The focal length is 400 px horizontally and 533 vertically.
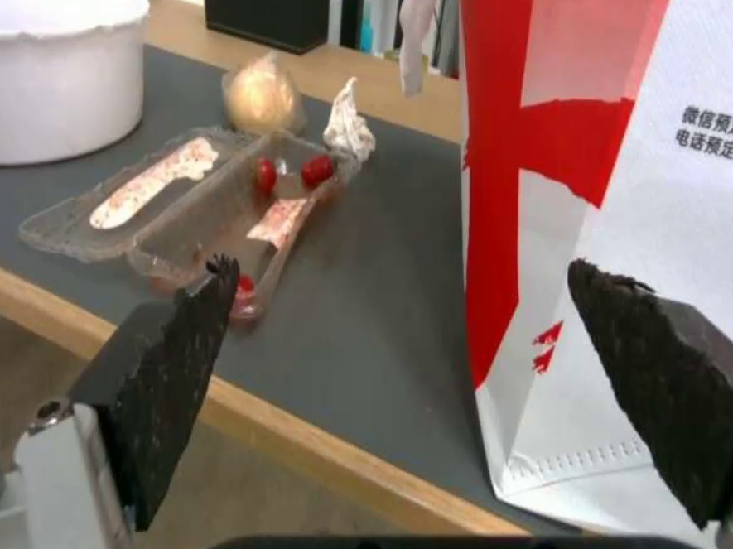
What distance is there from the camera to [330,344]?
0.945ft

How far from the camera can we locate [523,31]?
6.91 inches

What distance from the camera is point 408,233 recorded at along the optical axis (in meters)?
0.390

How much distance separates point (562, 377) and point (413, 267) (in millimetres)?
181

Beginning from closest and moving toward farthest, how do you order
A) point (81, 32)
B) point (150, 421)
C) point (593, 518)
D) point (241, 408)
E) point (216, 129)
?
point (150, 421) < point (593, 518) < point (241, 408) < point (81, 32) < point (216, 129)

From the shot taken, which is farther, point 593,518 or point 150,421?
point 593,518

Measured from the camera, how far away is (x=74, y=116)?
0.366 metres

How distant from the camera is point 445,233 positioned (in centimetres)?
40.0

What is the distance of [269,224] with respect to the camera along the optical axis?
345 mm

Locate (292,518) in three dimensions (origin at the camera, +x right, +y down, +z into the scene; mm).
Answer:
(-171, 424, 933)

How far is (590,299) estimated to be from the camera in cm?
11.4

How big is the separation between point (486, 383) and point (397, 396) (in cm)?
6.0

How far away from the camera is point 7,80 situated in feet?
1.078

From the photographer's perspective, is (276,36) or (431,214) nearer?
(431,214)

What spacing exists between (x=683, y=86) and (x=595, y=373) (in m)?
0.096

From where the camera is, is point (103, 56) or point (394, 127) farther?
point (394, 127)

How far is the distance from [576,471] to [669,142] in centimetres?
12.5

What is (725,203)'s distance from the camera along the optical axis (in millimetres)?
146

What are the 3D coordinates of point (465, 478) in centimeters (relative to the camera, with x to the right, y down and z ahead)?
(5.7, 8.8, 23.1)

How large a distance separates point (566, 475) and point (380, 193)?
0.283 m

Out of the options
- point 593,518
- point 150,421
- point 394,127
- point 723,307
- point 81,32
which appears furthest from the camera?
point 394,127

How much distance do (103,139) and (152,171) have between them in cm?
7.8

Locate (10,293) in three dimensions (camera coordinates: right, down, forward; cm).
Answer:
(-24.9, 1.0, 28.3)
